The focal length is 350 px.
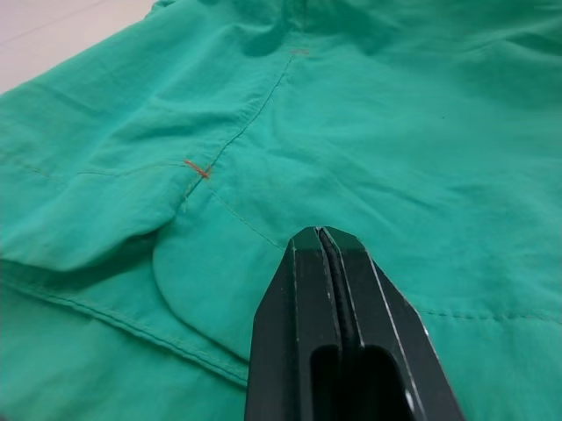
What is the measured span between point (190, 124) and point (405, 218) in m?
0.080

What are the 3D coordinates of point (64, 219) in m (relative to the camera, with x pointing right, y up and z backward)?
(-0.056, -0.003, -0.089)

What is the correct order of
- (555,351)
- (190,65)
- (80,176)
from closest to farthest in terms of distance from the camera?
(555,351) → (80,176) → (190,65)

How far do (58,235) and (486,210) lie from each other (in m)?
0.121

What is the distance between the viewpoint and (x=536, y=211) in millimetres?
100

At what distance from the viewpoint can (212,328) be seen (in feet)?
0.270

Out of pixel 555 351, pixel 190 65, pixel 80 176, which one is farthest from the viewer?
pixel 190 65

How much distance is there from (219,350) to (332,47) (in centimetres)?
15.1

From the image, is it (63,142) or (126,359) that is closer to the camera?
(126,359)

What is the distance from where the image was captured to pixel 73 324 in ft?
0.267

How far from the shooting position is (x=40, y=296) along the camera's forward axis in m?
0.082

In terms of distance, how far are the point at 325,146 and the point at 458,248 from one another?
5.5 centimetres

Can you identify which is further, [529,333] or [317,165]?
[317,165]

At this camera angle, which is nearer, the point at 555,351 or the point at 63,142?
the point at 555,351

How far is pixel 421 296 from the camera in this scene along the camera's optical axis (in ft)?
0.289

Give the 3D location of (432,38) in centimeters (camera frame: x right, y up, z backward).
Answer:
(7.2, 8.1, -16.1)

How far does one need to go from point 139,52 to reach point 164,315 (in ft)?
0.373

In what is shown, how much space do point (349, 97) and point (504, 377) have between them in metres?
0.115

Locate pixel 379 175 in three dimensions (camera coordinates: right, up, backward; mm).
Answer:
(33, 11, -116)

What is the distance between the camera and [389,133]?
131 millimetres

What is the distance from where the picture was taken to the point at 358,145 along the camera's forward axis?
12.6cm

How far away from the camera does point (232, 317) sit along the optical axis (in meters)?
0.085

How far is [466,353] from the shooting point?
0.075 m
